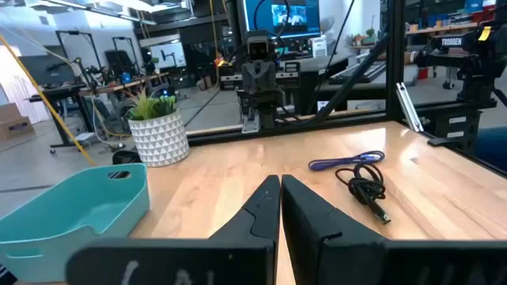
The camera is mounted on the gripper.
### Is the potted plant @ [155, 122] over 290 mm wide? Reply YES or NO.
NO

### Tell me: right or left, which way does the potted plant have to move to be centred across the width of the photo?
right

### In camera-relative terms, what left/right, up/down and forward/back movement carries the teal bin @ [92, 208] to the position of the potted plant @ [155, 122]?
61 mm to the right, then 172 mm up, then 146 mm forward

